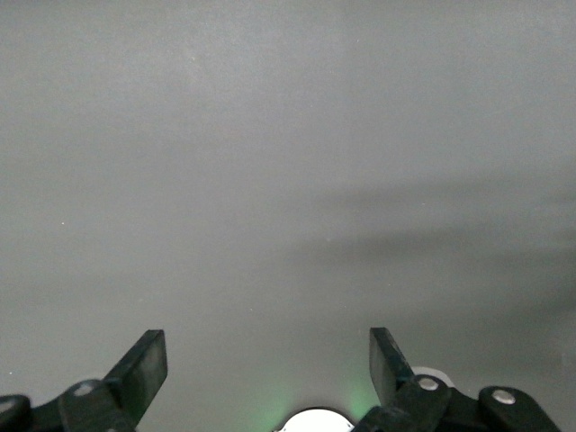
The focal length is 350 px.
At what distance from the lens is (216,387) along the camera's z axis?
0.658 meters

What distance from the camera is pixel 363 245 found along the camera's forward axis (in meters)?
0.563

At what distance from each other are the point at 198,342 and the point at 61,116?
1.405ft

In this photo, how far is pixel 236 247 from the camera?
569 mm

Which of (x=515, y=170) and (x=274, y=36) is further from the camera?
(x=515, y=170)

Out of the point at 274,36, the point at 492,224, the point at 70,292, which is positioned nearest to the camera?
the point at 274,36

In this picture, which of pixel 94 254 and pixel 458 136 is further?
pixel 94 254

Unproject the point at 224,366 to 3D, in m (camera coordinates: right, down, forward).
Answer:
(-0.123, 0.272, 0.643)

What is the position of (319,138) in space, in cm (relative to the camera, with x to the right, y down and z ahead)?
(4.1, -12.0, 51.3)

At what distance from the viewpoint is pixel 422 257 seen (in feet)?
1.859

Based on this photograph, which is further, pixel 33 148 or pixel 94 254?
pixel 94 254

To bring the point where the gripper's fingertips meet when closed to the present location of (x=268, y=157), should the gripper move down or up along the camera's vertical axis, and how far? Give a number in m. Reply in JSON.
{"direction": "up", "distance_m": 0.156}

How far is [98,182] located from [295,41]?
0.364 metres

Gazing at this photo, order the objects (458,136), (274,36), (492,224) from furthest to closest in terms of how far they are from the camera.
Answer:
(492,224) > (458,136) > (274,36)

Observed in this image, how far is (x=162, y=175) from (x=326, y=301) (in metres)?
0.337

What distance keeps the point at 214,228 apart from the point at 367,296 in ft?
0.917

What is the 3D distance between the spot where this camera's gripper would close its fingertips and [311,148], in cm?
39.4

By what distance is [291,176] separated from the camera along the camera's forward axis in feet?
1.743

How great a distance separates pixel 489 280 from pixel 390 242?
18.3 centimetres

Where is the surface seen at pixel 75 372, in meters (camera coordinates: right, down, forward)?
(-0.409, 0.289, 0.655)

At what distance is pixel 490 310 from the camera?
0.592 meters

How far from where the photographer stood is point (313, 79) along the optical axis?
0.489 metres

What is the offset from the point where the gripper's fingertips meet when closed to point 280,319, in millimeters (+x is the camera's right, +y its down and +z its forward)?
(-8, 112, 444)

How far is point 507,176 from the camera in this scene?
0.523m

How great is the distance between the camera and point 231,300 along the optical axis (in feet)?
1.965

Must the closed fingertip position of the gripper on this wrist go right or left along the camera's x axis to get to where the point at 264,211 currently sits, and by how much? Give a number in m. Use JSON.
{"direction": "left", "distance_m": 0.032}

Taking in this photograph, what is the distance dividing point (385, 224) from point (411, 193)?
61 millimetres
